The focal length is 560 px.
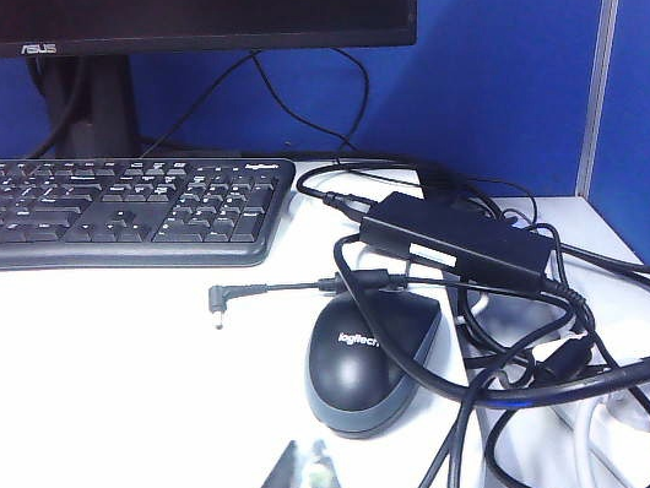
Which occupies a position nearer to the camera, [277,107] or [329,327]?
[329,327]

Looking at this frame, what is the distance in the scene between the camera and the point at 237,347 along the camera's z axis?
324 mm

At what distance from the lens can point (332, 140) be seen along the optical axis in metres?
0.64

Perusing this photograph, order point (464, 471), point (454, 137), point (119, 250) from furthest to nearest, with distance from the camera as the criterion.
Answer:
point (454, 137), point (119, 250), point (464, 471)

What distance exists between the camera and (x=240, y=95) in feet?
2.03

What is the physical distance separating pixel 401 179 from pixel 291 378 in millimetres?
312

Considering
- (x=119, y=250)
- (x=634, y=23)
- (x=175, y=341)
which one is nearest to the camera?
(x=175, y=341)

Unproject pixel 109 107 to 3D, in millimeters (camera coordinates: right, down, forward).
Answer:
(-201, -129, 535)

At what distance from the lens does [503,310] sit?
1.393ft

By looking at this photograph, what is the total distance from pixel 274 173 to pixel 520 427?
0.940 ft

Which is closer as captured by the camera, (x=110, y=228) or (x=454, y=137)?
(x=110, y=228)

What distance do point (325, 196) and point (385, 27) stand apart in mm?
144

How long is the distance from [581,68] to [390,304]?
43.0cm

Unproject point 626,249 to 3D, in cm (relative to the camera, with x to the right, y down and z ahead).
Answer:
(29.6, 0.6, 53.6)

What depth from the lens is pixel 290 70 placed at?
1.973 feet

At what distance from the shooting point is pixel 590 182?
621 mm

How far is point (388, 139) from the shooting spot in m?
0.63

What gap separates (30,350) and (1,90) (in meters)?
0.41

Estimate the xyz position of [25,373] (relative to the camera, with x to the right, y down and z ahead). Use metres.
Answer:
(-0.162, 0.070, 0.315)

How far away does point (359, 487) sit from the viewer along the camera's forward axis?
0.773ft

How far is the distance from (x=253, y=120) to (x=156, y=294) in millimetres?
306

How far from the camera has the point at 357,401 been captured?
0.818 ft

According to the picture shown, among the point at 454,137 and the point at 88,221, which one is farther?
the point at 454,137
